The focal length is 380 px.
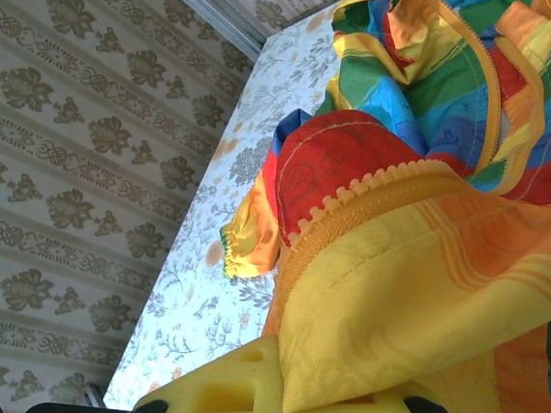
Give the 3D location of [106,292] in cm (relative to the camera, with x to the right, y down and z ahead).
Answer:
(-29.7, 15.1, 66.2)

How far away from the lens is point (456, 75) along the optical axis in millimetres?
341

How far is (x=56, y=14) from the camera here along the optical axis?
1.975ft

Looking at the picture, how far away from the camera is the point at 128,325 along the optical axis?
0.69 metres

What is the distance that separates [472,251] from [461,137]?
0.24 m

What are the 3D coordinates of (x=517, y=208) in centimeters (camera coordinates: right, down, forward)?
(4.8, 0.0, 7.4)

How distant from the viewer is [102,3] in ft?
2.10

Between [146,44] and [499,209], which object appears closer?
[499,209]

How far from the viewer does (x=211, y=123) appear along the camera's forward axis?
0.77 m

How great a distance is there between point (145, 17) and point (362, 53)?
0.48 meters

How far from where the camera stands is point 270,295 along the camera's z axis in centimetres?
40.7

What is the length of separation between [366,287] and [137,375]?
1.872ft

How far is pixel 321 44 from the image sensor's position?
1.870ft

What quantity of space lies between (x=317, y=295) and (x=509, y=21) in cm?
34.3

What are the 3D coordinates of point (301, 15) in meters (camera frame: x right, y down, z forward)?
(0.048, -0.352, 0.700)

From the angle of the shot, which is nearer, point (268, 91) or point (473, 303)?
point (473, 303)

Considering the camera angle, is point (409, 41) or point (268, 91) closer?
point (409, 41)

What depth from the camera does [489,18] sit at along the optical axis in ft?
1.08

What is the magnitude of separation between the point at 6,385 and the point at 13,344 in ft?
0.20

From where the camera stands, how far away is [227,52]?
2.570 feet

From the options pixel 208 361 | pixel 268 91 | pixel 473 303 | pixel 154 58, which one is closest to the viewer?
pixel 473 303

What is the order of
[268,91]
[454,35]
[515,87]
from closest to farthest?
[515,87]
[454,35]
[268,91]

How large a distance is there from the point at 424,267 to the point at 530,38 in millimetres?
311
